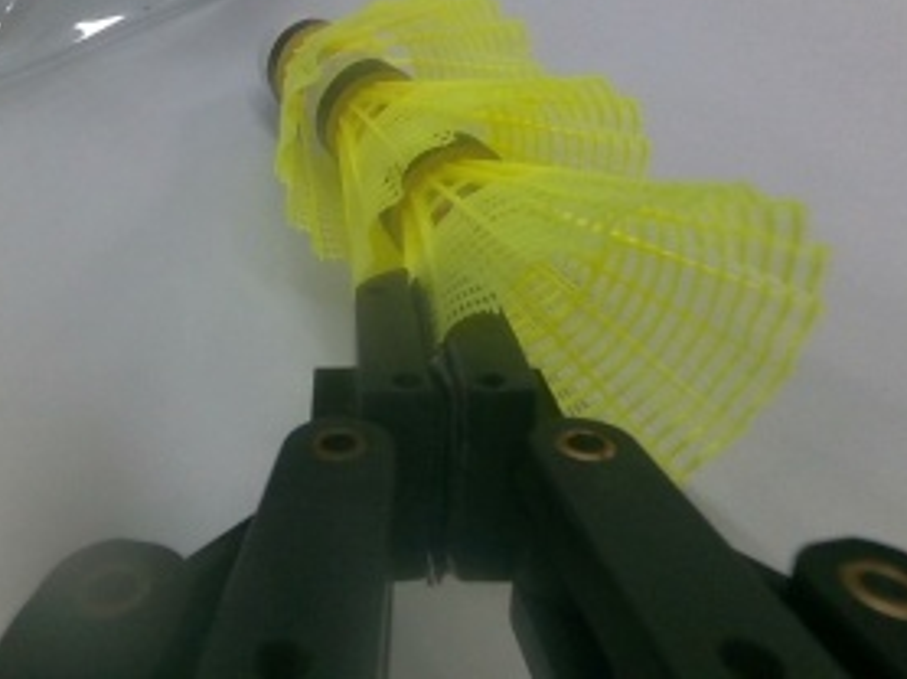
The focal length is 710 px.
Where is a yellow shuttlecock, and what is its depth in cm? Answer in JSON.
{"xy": [464, 171], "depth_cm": 11.5}
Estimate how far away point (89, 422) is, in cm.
15.1
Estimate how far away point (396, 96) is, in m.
0.146
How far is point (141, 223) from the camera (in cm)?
18.5
